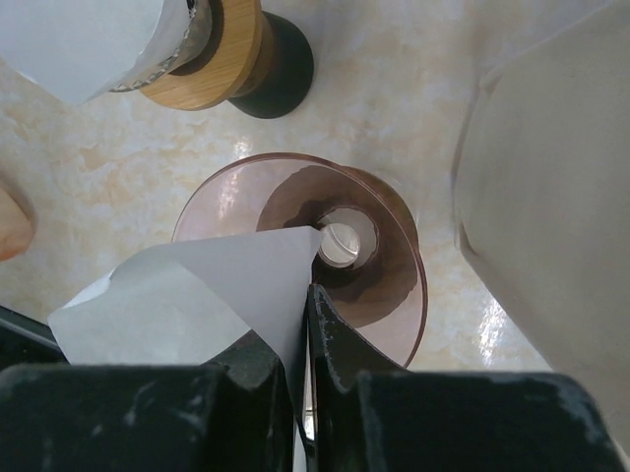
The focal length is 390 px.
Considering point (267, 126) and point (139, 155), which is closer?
point (267, 126)

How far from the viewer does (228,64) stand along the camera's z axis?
0.227 meters

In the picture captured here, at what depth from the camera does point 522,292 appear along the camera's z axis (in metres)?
0.210

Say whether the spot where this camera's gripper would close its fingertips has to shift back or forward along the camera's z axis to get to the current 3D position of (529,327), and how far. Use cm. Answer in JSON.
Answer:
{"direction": "forward", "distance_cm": 4.1}

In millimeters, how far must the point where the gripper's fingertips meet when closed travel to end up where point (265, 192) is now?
46

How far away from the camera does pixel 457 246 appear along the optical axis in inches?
13.57

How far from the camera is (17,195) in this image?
492 millimetres

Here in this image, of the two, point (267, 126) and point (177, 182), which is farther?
point (177, 182)

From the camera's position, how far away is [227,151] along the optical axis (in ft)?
1.296

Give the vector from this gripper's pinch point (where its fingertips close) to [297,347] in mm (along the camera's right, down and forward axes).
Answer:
(0, 4, -63)

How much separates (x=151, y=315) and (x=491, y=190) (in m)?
0.234

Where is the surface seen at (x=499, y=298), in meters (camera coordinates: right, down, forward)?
(0.113, 0.036, 0.234)

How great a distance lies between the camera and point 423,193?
346mm

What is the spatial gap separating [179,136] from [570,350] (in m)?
0.386

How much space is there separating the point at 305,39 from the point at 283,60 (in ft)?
0.173

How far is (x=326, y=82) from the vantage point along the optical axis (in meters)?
0.353

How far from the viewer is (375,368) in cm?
7.3

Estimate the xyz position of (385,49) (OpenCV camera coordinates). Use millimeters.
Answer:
(61, -165, 334)

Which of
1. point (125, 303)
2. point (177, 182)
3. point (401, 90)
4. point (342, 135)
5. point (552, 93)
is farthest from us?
point (177, 182)

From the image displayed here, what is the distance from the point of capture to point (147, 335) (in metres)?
0.125

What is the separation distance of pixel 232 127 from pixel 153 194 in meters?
0.124

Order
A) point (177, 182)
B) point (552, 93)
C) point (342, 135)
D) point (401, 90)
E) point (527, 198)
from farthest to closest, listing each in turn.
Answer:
point (177, 182), point (342, 135), point (401, 90), point (527, 198), point (552, 93)

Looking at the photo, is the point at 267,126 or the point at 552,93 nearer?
the point at 552,93

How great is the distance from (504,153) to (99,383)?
0.889 feet

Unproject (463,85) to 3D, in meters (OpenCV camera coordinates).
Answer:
(0.124, -0.129, 0.321)

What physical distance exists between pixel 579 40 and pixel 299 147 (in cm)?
25.0

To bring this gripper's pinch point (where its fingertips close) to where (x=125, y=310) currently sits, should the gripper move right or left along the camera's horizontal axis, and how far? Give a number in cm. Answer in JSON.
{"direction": "left", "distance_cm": 5.7}
